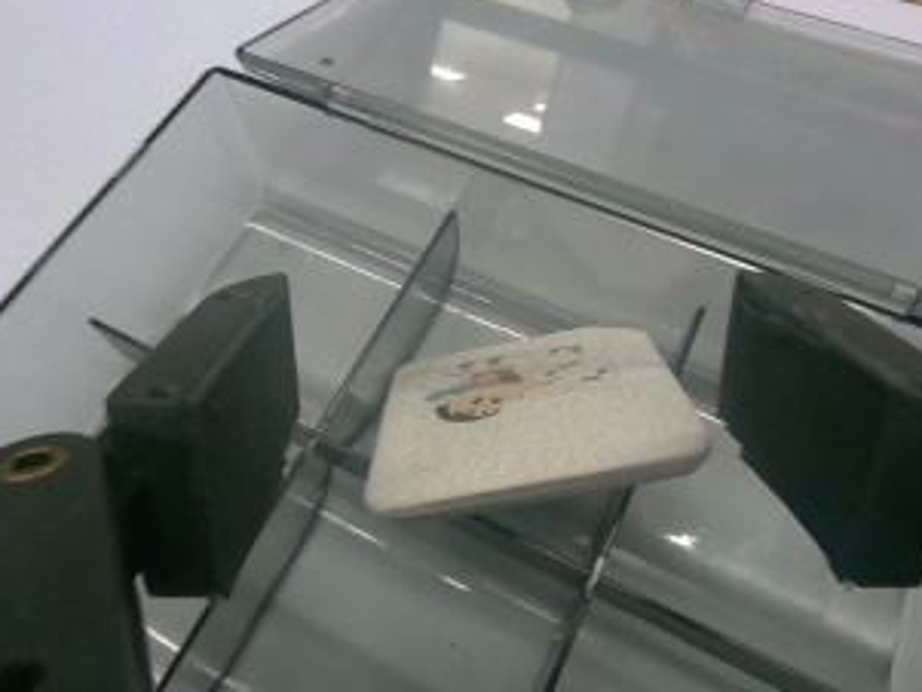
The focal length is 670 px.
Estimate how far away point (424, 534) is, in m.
0.145
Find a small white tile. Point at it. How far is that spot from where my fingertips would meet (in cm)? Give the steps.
Where the fingertips would meet: pixel (514, 363), depth: about 11.2 cm
Small white tile: pixel (534, 424), depth: about 11.8 cm
Ahead = object depth - fingertip depth = 11.8 - 11.2 = 0.6 cm
Right of the fingertips: about 0.4 cm
Down from the fingertips: about 1.1 cm
Distance = sqrt(ahead^2 + right^2 + down^2) = sqrt(0.6^2 + 0.4^2 + 1.1^2) = 1.3 cm
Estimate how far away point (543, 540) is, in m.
0.142
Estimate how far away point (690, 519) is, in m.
0.144
